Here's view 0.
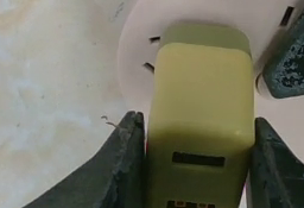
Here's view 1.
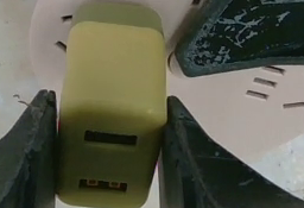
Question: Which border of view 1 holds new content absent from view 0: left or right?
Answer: right

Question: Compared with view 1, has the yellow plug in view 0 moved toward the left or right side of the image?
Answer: right

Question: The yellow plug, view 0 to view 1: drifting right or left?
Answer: left

